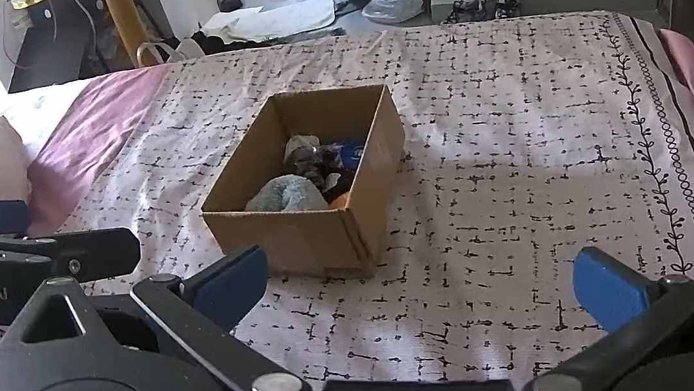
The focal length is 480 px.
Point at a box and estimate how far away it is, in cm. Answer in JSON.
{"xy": [339, 242], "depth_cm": 39.9}
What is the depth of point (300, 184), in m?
0.454
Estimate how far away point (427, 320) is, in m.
0.403
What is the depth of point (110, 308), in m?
0.071
